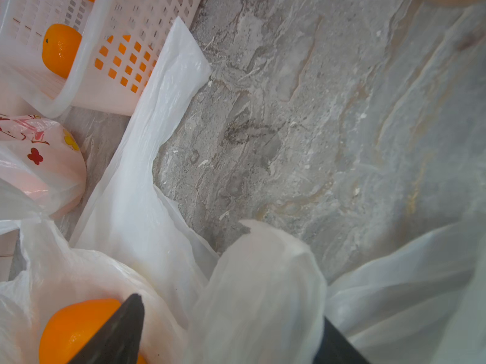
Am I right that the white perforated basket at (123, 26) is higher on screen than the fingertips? Yes.
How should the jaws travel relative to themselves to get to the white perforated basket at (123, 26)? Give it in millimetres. Head 76 mm to the left, 120 mm up and 140 mm forward.
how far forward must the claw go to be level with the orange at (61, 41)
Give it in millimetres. 309 mm or so.
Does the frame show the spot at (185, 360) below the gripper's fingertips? Yes.
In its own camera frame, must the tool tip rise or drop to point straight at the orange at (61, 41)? Should be up.
